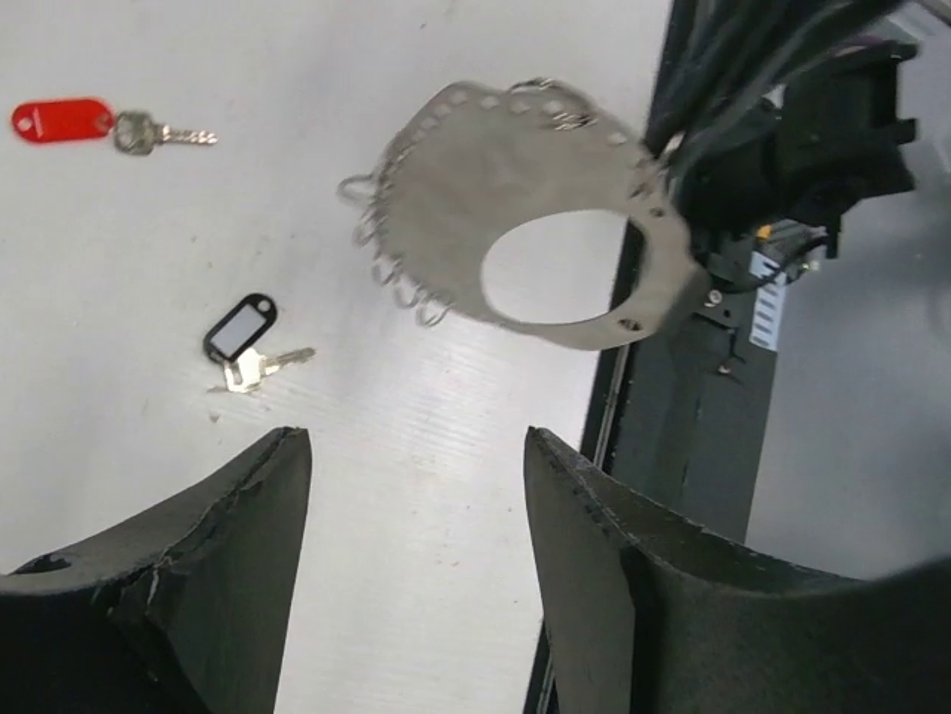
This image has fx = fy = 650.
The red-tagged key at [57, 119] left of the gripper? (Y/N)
Y

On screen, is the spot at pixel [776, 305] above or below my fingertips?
above

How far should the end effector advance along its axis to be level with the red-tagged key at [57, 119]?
23.4 centimetres

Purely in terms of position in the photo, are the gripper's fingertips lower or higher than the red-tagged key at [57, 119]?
lower

